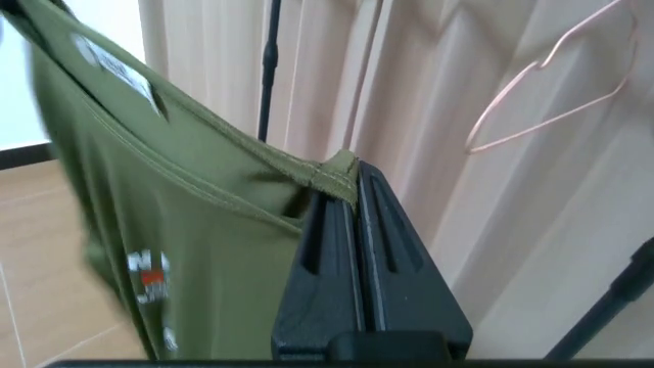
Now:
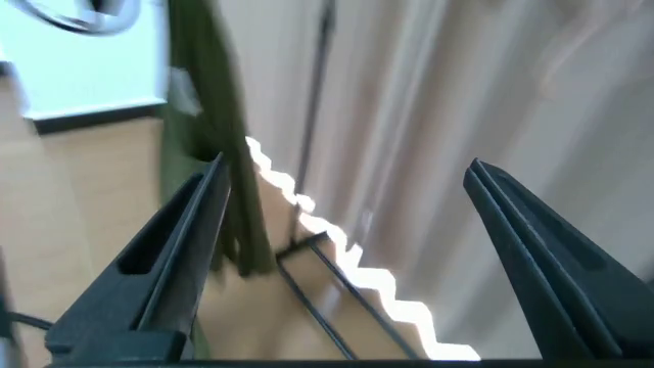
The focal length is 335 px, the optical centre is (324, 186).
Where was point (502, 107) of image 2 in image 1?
[445, 141]
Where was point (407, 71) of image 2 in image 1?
[354, 104]
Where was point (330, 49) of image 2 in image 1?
[277, 82]
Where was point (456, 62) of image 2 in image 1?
[399, 98]
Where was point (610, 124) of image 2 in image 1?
[544, 157]
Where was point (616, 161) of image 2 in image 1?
[552, 191]
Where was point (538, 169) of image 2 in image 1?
[483, 199]
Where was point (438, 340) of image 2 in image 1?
out of view
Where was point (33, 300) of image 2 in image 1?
out of view
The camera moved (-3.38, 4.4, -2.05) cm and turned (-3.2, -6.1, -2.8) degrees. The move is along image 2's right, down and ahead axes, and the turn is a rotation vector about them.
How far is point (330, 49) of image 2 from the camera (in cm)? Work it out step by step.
Match in image 1: (277, 82)
Lens distortion: small
Corrected for the turn = (277, 82) rotated by (3.2, 6.1, 2.8) degrees = (318, 61)
Parallax in x = 318 - 330 = -12 px
Pixels from centre = 318 - 324 = -6 px
Depth = (focal length * move right - pixels from centre * move ahead) / parallax = (335 * (-3.38) - (-6) * (-2.05)) / (-12) = (-1132.3 - 12.3) / (-12) = -1144.6 / (-12) = 95.4 cm
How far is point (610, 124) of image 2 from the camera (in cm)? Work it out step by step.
Match in image 1: (544, 157)
Lens distortion: too large to triangulate
Depth ≈ 56.2 cm
